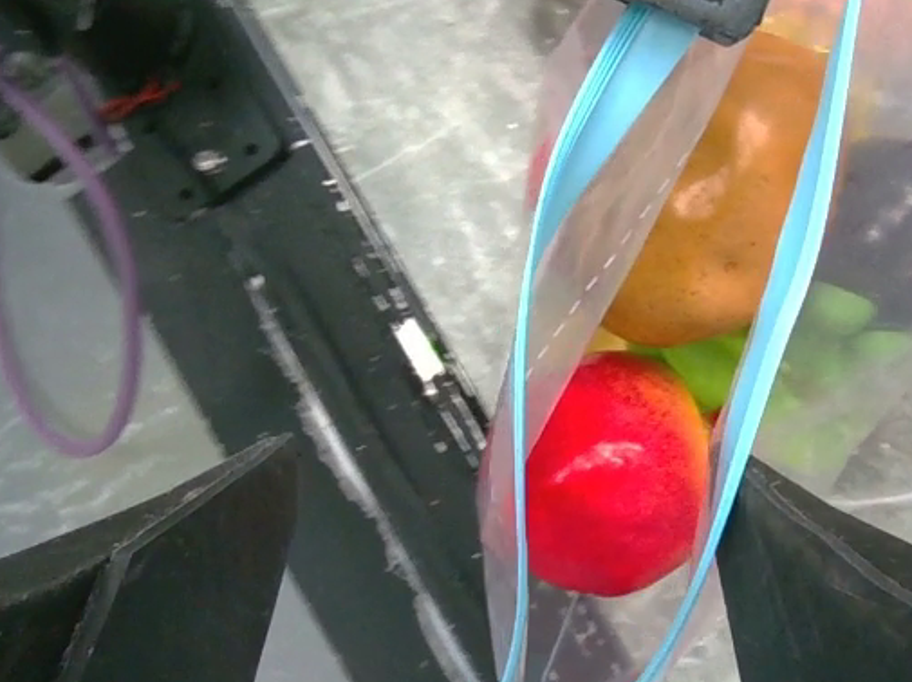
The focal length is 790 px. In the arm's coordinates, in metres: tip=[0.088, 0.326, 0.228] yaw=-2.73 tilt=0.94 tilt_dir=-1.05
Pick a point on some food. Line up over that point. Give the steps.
Food: pixel (687, 300)
Spot straight below the gripper: (588, 427)
Gap right in the picture ≈ 0.038 m
Gap up in the picture ≈ 0.037 m
Picture right, in the arm's axes = (cos(yaw), sin(yaw)) = (cos(-2.73), sin(-2.73)) = (-0.916, -0.400)
Picture up, in the arm's axes = (-sin(yaw), cos(yaw)) = (0.400, -0.916)
Move = gap right * picture right + gap up * picture up = 0.038 * (-0.916, -0.400) + 0.037 * (0.400, -0.916) = (-0.020, -0.049) m
Goal = tip + move = (0.088, 0.326) + (-0.020, -0.049) = (0.068, 0.277) m
Length of the move = sqrt((-0.020)^2 + (-0.049)^2) = 0.053 m
Lined up before the move (within 0.02 m)? 0.053 >= 0.02, so no
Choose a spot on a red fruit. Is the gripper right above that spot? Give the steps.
Red fruit: pixel (618, 457)
Spot straight below the gripper: (588, 427)
Gap right in the picture ≈ 0.021 m
Gap up in the picture ≈ -0.004 m
Picture right, in the arm's axes = (cos(yaw), sin(yaw)) = (cos(-2.73), sin(-2.73)) = (-0.916, -0.400)
Picture up, in the arm's axes = (-sin(yaw), cos(yaw)) = (0.400, -0.916)
Move = gap right * picture right + gap up * picture up = 0.021 * (-0.916, -0.400) + (-0.004) * (0.400, -0.916) = (-0.021, -0.005) m
Goal = tip + move = (0.088, 0.326) + (-0.021, -0.005) = (0.067, 0.321) m
Length of the move = sqrt((-0.021)^2 + (-0.005)^2) = 0.022 m
Lined up (within 0.02 m)? 0.022 >= 0.02, so no
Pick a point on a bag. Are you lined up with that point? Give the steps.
Bag: pixel (681, 361)
Spot straight below the gripper: (588, 427)
Gap right in the picture ≈ 0.038 m
Gap up in the picture ≈ 0.023 m
Picture right, in the arm's axes = (cos(yaw), sin(yaw)) = (cos(-2.73), sin(-2.73)) = (-0.916, -0.400)
Picture up, in the arm's axes = (-sin(yaw), cos(yaw)) = (0.400, -0.916)
Move = gap right * picture right + gap up * picture up = 0.038 * (-0.916, -0.400) + 0.023 * (0.400, -0.916) = (-0.026, -0.036) m
Goal = tip + move = (0.088, 0.326) + (-0.026, -0.036) = (0.062, 0.290) m
Length of the move = sqrt((-0.026)^2 + (-0.036)^2) = 0.044 m
Lined up (within 0.02 m)? 0.044 >= 0.02, so no
